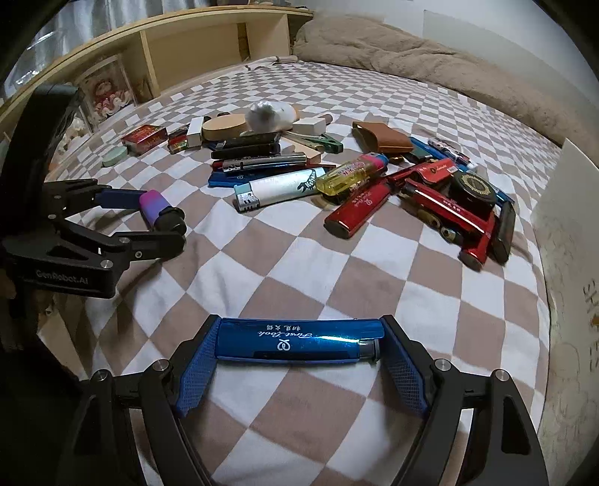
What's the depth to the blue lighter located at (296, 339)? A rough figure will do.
The blue lighter located at (296, 339) appears at a camera distance of 10 cm.
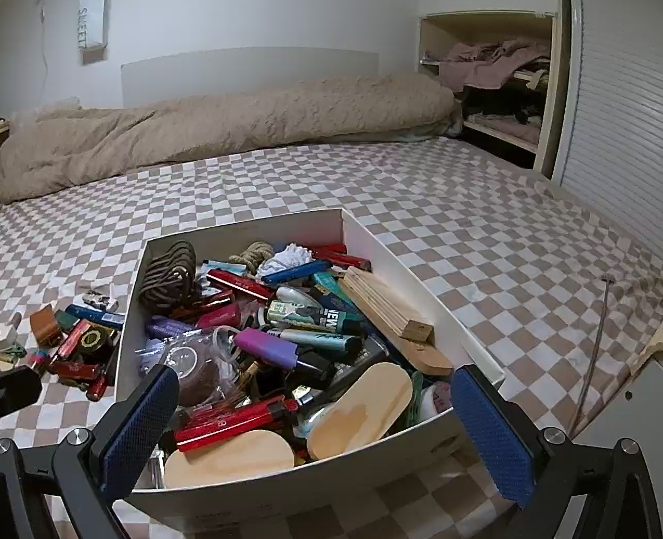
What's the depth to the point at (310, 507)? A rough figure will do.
The point at (310, 507) appears at a camera distance of 20 cm.
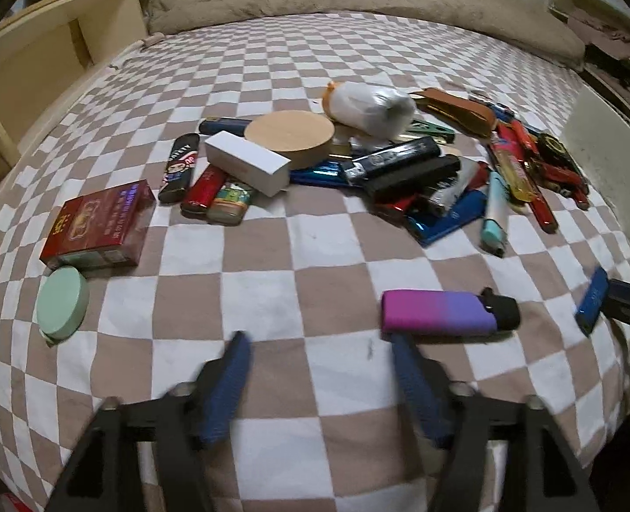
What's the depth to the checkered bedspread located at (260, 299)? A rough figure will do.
The checkered bedspread located at (260, 299) appears at a camera distance of 13 cm.
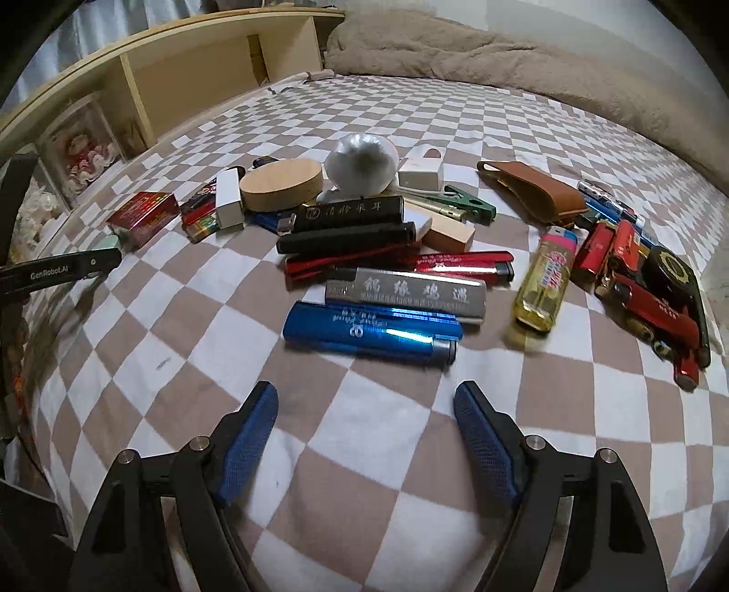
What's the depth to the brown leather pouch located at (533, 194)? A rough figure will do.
The brown leather pouch located at (533, 194) appears at a camera distance of 16 cm.
